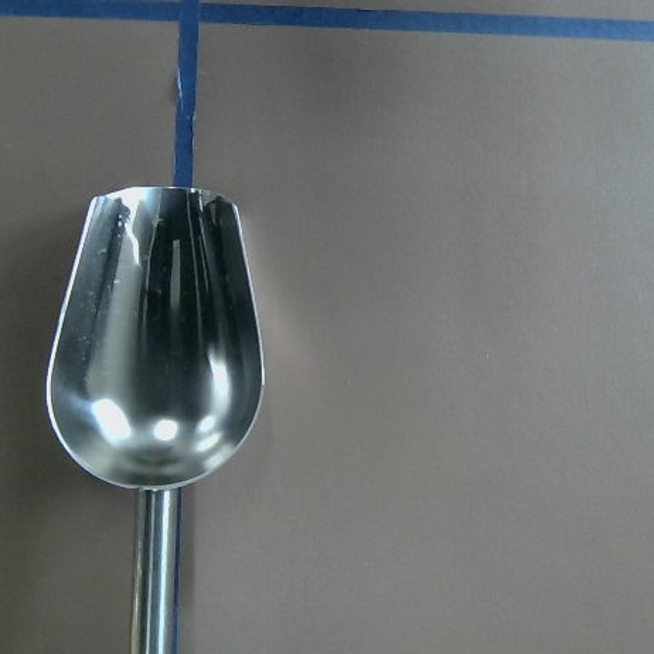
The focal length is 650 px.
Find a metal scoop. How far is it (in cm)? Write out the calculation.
Position in the image: (155, 381)
Endpoints: (50, 411), (236, 448)
Span in pixels = sqrt((236 - 50)**2 + (448 - 411)**2) = 190 px
Actual span ~ 8.6 cm
Distance = focal length * actual span / span in pixels = 650 * 8.6 / 190 = 29.4 cm
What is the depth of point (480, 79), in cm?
34.0
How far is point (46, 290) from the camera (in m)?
0.34
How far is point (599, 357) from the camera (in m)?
0.35
